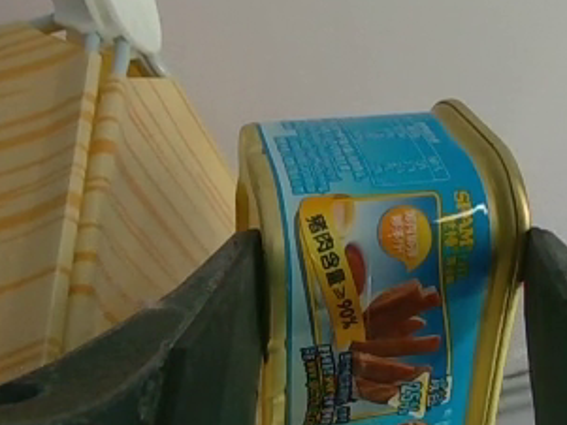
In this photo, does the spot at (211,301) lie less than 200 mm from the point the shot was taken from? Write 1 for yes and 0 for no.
1
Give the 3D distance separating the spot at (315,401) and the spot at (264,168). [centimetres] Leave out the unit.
4.8
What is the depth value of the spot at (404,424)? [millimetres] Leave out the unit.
159
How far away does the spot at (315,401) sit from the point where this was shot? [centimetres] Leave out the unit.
15.1
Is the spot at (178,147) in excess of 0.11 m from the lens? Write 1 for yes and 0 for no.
1
